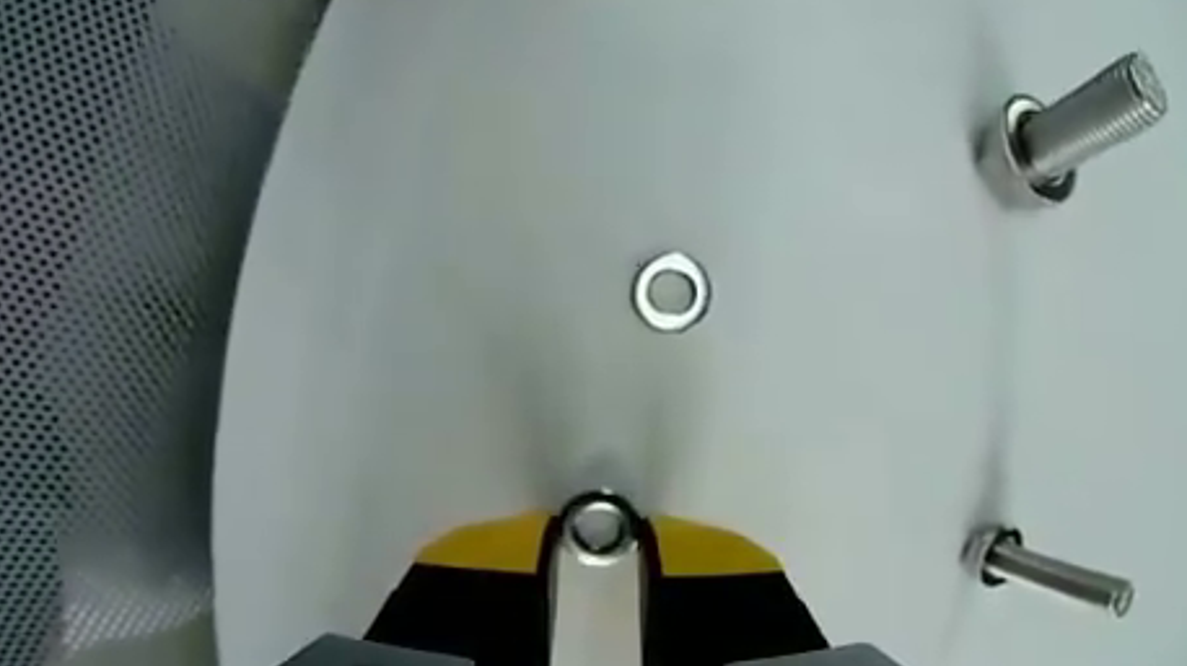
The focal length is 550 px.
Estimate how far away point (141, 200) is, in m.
0.12
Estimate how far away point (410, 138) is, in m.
0.14
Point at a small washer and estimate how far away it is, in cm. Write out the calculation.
Location: (675, 265)
Edges: (644, 265), (699, 320)
Size in the image = sqrt((699 - 644)**2 + (320 - 265)**2) = 78 px
Real size ~ 1.9 cm
Distance = focal length * real size / size in the image = 550 * 1.9 / 78 = 13.4 cm
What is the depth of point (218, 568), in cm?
11.8
